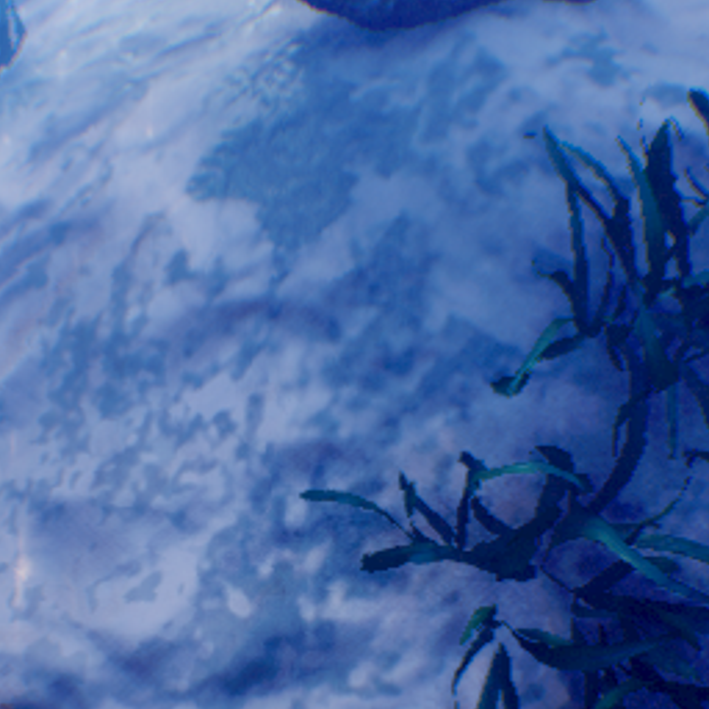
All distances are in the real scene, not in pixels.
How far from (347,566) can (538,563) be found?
929 millimetres

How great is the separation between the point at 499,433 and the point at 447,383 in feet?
1.32

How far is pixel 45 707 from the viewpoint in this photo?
424cm

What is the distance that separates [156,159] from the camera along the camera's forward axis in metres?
6.18

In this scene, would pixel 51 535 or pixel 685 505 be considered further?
pixel 51 535

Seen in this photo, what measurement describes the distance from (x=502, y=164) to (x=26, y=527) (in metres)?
3.45

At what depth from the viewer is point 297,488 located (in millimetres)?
4673

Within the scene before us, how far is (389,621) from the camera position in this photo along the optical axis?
4.17 metres

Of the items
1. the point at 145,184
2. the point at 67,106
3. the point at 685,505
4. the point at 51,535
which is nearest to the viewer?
the point at 685,505

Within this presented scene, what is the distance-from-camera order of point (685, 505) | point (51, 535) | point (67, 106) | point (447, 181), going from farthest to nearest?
1. point (67, 106)
2. point (447, 181)
3. point (51, 535)
4. point (685, 505)

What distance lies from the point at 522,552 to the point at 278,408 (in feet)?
5.51

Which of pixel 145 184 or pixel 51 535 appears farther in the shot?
pixel 145 184

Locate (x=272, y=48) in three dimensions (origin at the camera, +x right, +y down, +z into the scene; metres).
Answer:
(-0.59, -1.94, 6.46)

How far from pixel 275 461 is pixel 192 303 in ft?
3.96

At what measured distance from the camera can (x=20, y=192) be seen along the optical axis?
6.66 meters

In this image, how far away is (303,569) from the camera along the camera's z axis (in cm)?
442

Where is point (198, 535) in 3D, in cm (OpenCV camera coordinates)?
(-85, 99, 463)

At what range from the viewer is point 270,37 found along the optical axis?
21.6 feet

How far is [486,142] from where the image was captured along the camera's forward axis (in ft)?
18.3

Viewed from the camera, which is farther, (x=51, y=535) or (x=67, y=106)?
(x=67, y=106)

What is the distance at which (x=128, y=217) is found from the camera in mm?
5942

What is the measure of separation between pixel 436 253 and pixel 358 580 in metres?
1.92

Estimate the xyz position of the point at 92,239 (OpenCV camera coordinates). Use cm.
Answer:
(-174, -71, 598)
